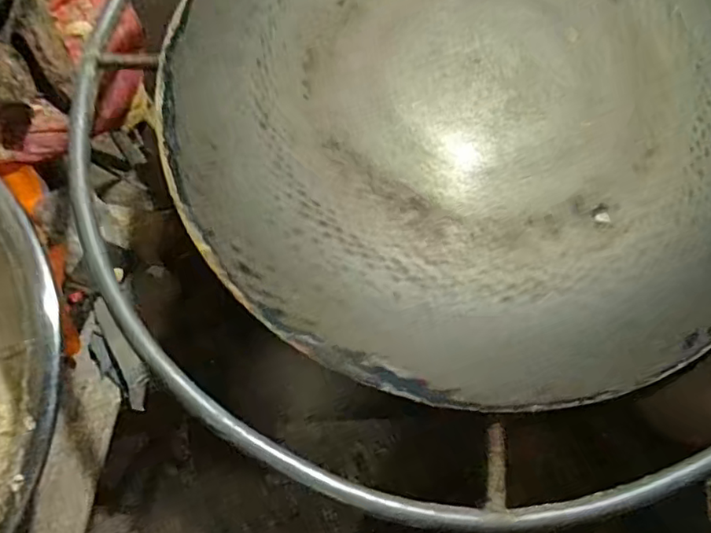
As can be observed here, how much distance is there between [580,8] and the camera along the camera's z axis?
621mm

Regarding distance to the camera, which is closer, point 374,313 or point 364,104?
point 374,313

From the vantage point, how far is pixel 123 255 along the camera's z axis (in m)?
0.735

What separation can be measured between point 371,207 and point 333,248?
53 mm

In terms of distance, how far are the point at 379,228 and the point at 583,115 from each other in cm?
24.0

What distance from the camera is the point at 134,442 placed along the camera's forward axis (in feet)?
3.963

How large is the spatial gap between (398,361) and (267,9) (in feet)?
1.287

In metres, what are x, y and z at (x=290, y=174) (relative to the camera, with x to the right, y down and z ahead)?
(-0.060, -0.088, 0.553)

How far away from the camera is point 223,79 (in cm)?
58.6

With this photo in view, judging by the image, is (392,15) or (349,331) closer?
(349,331)

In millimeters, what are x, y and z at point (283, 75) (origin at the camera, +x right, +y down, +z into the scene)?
(-71, -192, 587)

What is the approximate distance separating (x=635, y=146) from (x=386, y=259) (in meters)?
0.278

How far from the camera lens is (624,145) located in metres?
0.570

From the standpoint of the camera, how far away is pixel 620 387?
1.612 feet

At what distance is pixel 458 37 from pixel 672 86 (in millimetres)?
223

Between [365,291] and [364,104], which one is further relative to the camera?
[364,104]

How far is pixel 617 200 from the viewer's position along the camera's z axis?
54.7 cm

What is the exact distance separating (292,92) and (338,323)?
0.240 m

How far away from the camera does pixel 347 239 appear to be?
1.740 feet

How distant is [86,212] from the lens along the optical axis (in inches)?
21.87

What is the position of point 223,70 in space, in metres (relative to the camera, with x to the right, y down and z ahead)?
(-0.130, -0.197, 0.589)
